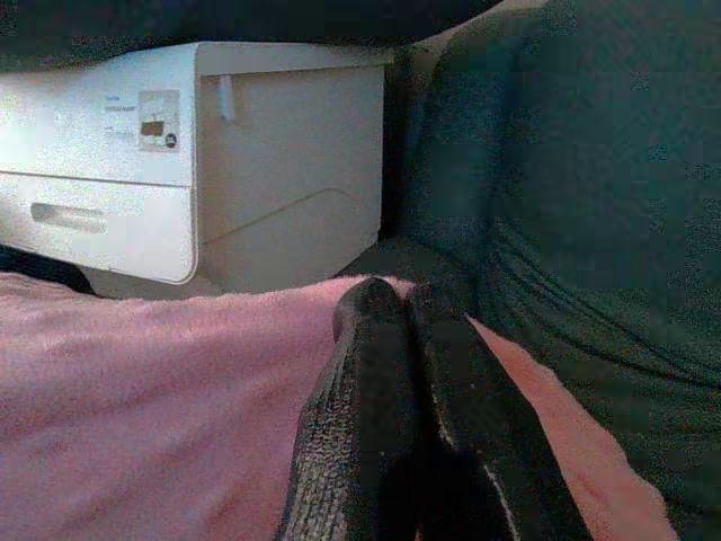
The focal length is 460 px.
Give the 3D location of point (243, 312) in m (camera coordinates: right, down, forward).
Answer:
(-0.029, 0.011, 0.113)

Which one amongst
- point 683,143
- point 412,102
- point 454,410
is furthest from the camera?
point 412,102

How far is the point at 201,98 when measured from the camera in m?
0.354

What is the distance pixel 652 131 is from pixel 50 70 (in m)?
0.596

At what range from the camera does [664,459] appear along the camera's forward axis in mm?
514

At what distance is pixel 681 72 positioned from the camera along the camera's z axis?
483mm

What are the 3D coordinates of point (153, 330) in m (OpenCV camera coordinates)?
(-0.049, 0.015, 0.109)

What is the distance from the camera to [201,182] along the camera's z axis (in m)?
0.368

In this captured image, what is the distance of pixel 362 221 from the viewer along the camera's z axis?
683 millimetres

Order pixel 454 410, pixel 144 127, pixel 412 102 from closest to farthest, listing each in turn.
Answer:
pixel 454 410, pixel 144 127, pixel 412 102

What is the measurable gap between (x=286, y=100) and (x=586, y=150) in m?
0.348

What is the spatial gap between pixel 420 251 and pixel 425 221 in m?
0.053

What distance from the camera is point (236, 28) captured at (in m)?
0.395

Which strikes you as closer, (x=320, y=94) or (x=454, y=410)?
(x=454, y=410)

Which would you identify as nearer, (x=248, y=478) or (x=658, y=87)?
(x=248, y=478)

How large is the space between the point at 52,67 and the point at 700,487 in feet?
2.511

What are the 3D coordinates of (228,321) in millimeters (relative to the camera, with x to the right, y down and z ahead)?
(-32, 13, 110)

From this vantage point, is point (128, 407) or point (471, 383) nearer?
point (471, 383)

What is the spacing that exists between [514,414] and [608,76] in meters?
0.578

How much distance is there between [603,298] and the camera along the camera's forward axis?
0.543m

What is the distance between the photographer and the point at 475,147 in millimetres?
680

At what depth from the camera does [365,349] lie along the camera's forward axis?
2.72 inches

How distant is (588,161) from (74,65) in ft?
1.746
